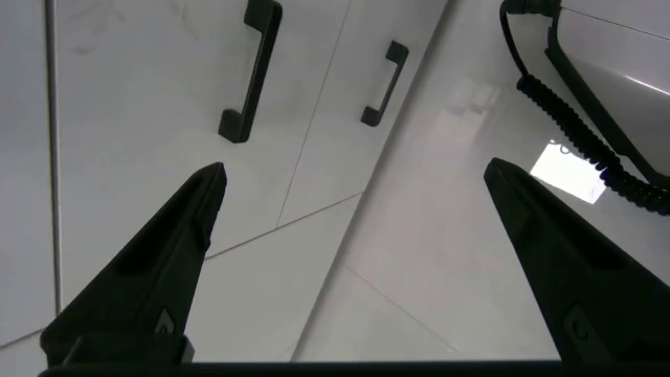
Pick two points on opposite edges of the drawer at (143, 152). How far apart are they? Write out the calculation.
Physical span ≈ 18.7 cm
Endpoints: (58, 152), (298, 152)
Span in the image = 298 − 58 = 240 px
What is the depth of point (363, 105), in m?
0.38
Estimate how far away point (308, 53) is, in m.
0.28
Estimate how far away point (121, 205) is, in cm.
22.8
